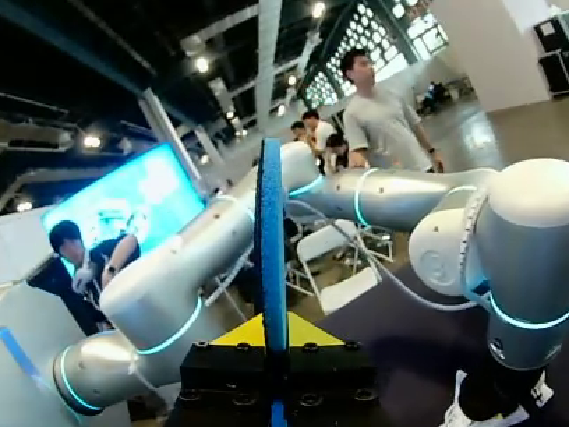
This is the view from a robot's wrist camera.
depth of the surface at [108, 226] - 5.4 feet
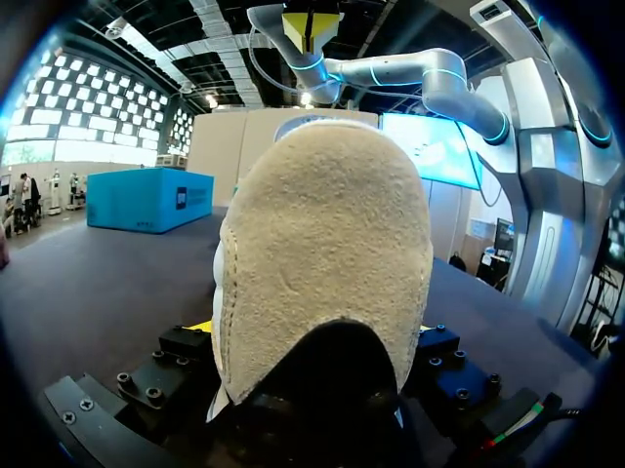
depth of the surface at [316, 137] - 0.2 feet
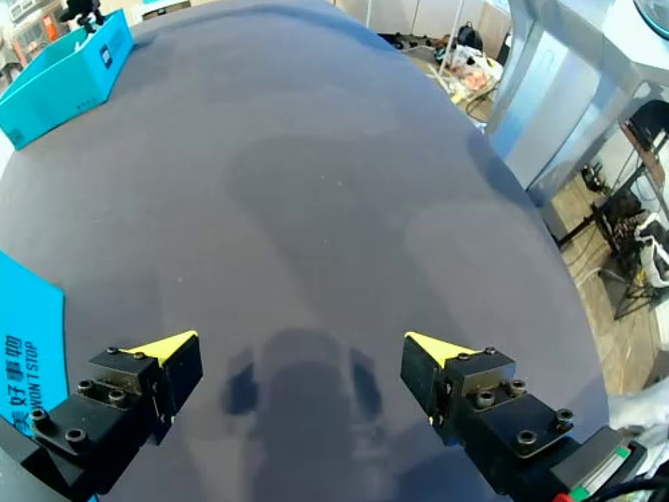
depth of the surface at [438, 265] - 0.9 feet
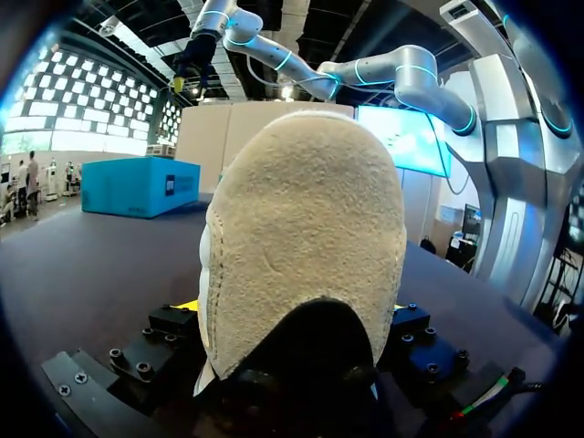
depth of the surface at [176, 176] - 1.5 feet
